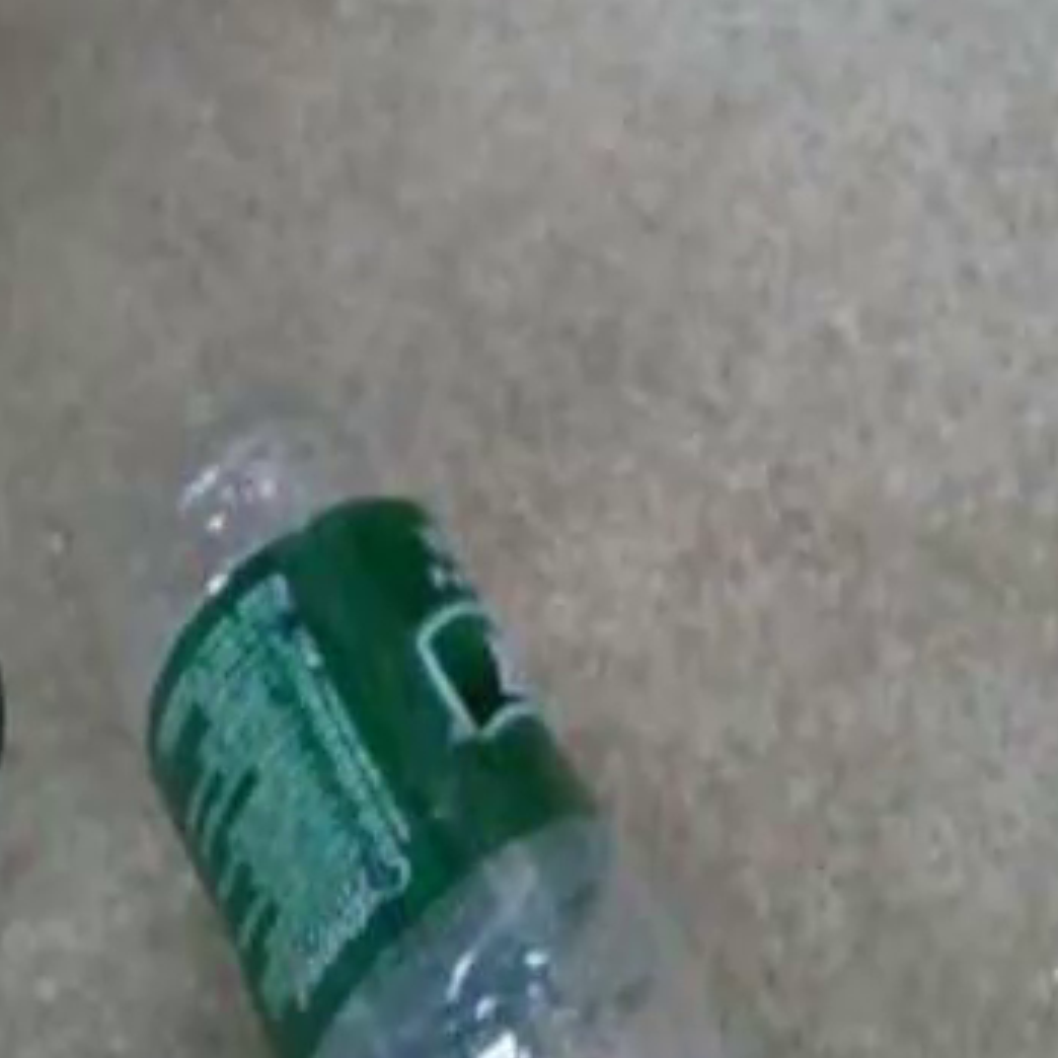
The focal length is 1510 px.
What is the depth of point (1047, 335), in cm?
35.3
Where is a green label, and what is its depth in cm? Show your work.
Location: (357, 749)
Edge pixels: (196, 862), (521, 683)
Apparent size = √((521 − 196)² + (862 − 683)²) = 371 px
Actual size ≈ 5.4 cm
Distance from the camera = focal length × actual size ÷ apparent size = 1510 × 5.4 ÷ 371 = 22.0 cm
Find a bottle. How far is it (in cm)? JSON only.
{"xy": [478, 998], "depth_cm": 21.2}
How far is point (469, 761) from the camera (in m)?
0.223
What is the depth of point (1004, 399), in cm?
34.3
